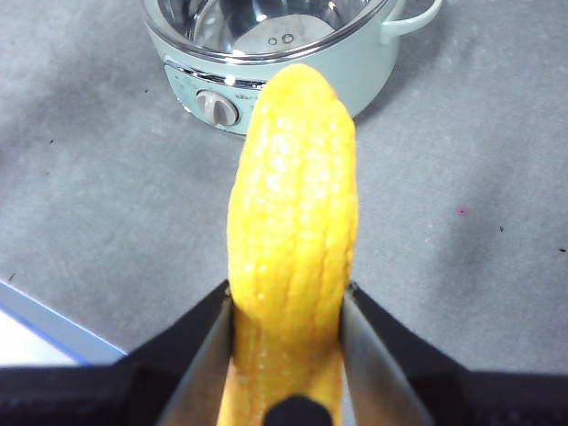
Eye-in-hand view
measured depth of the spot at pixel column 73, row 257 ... 0.42 m.
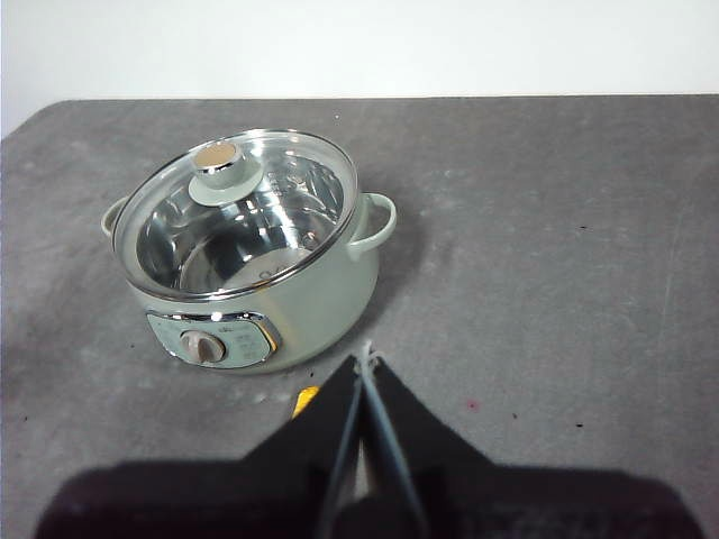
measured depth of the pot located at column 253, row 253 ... 0.60 m.
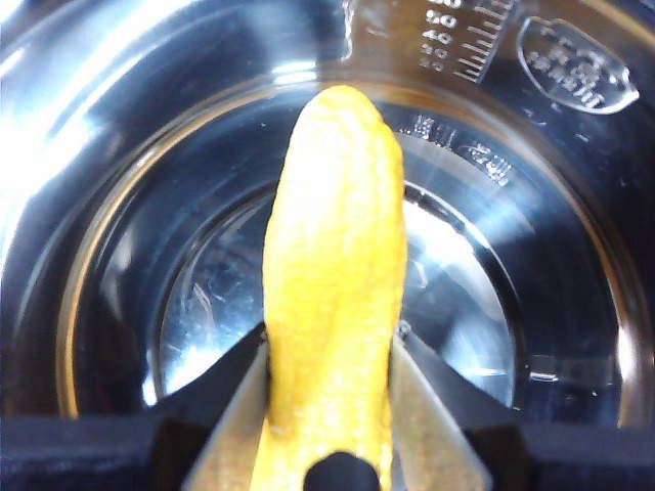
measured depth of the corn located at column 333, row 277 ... 0.12 m.
